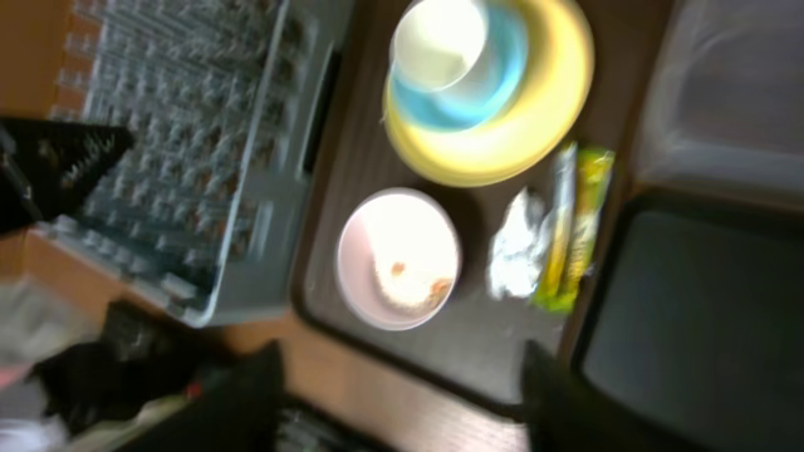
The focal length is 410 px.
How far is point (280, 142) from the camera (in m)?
0.41
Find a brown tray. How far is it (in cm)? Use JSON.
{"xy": [461, 350], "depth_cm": 37.2}
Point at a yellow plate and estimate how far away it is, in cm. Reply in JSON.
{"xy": [472, 157], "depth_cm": 37.5}
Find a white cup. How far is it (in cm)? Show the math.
Location: (445, 64)
Endpoints: (391, 52), (494, 52)
Size in the image = 494 - 391 = 103 px
Real size ≈ 7.9 cm
Depth = focal length · real size / size in the image = 410 · 7.9 / 103 = 31.4 cm
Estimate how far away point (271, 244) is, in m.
0.43
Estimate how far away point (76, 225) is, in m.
0.54
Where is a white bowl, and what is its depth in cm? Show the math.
Location: (397, 230)
Endpoints: (366, 322), (429, 197)
Size in the image = √((429 - 366)² + (322 - 197)²) = 140 px
Real size ≈ 13.0 cm
Depth = focal length · real size / size in the image = 410 · 13.0 / 140 = 38.1 cm
